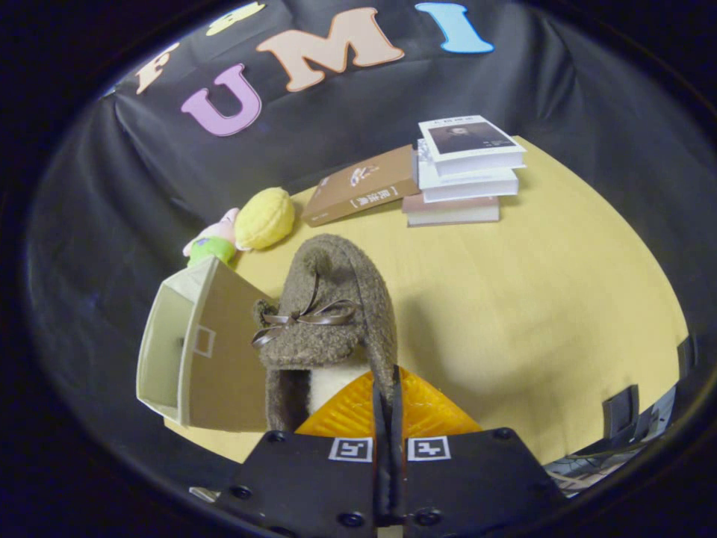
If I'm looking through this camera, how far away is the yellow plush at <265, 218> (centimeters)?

51.3 centimeters

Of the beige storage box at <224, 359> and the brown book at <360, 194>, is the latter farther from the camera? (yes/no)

yes

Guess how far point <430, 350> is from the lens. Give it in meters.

0.299 meters

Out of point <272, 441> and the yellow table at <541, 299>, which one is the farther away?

the yellow table at <541, 299>

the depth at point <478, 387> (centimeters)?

24.2 centimeters

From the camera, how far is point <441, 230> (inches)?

15.8 inches

